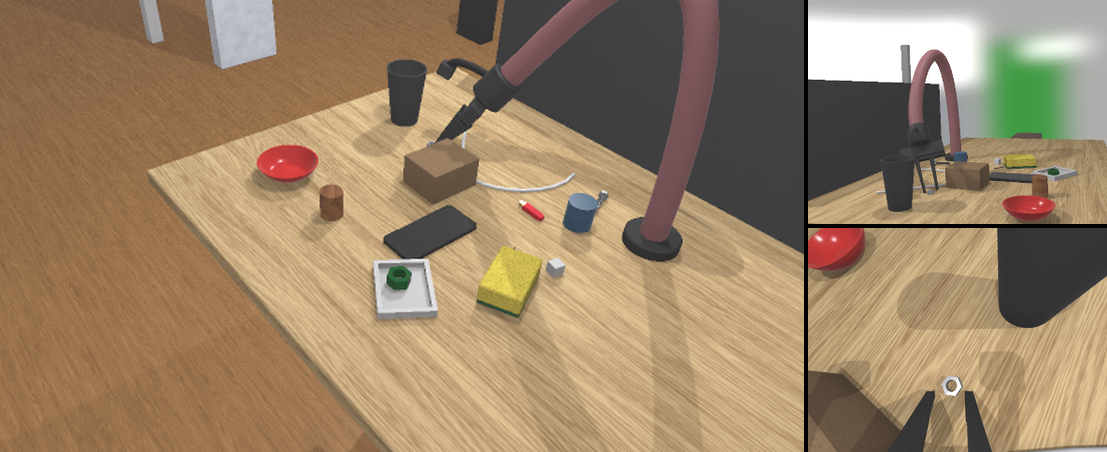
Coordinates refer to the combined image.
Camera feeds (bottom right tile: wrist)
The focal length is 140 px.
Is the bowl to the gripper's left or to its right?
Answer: left
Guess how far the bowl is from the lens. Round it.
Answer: approx. 0.24 meters
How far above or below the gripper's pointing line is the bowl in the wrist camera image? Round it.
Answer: 0.17 meters up
